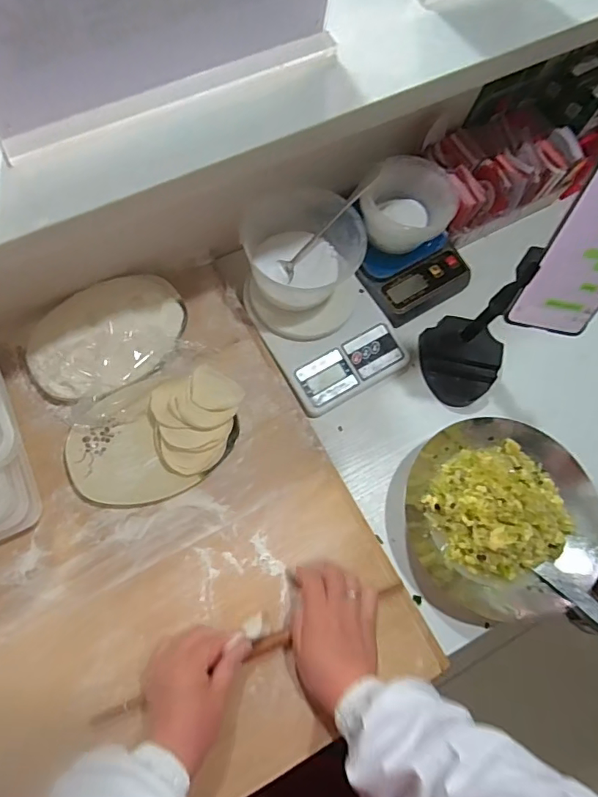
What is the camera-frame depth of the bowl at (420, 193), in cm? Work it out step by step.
Opposite edges: (359, 204), (459, 204)
Real size across the line of sight ≈ 13.5 cm
Size in the image = 459 - 359 = 100 px
Focal length ≈ 490 px
Distance = focal length · real size / size in the image = 490 · 13.5 / 100 = 66.2 cm
